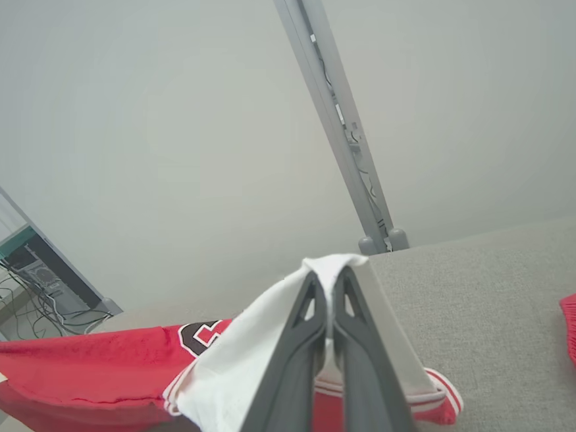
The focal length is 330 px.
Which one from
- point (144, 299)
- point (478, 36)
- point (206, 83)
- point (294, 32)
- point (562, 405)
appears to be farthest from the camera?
point (144, 299)

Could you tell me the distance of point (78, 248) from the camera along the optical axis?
3.432ft

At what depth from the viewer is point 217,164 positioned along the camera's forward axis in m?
0.768

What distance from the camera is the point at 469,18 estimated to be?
500 mm

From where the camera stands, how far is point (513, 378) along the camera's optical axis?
22.1 cm

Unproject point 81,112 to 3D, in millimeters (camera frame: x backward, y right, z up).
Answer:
(-798, -456, 227)

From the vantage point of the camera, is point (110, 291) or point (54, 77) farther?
point (110, 291)

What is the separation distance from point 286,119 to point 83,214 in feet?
2.153

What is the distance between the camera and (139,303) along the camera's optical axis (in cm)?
111.3

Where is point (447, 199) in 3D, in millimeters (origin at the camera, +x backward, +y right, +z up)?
(-650, 332, 36)

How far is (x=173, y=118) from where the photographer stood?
744 mm

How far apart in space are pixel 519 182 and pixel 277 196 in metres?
0.501

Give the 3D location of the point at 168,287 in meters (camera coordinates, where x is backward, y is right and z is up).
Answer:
(-1.032, -0.365, -0.222)

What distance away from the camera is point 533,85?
50.7cm

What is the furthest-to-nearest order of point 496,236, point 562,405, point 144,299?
point 144,299
point 496,236
point 562,405

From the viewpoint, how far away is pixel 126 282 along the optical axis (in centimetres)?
107.4

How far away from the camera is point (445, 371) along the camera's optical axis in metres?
0.250

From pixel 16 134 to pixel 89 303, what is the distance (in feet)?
3.742

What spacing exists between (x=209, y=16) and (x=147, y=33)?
0.132m

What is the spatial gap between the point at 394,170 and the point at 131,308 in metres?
0.978

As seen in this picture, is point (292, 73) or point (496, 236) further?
point (292, 73)

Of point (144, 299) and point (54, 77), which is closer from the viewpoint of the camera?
point (54, 77)

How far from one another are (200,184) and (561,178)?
2.484 feet
